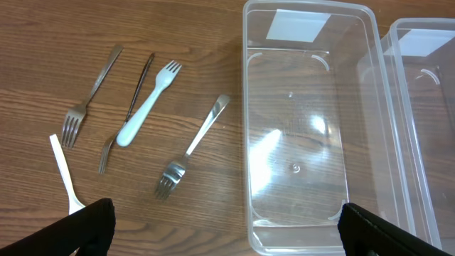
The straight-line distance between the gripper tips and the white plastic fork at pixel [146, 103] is 0.30 m.
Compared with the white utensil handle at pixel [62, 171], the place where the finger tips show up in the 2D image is lower.
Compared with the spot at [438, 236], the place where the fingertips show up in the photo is higher.
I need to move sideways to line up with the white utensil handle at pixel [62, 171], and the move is 0.23 m to the left.
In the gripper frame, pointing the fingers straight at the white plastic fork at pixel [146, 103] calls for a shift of 0.13 m to the left and 0.05 m down.
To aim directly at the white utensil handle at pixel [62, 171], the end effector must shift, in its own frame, down.
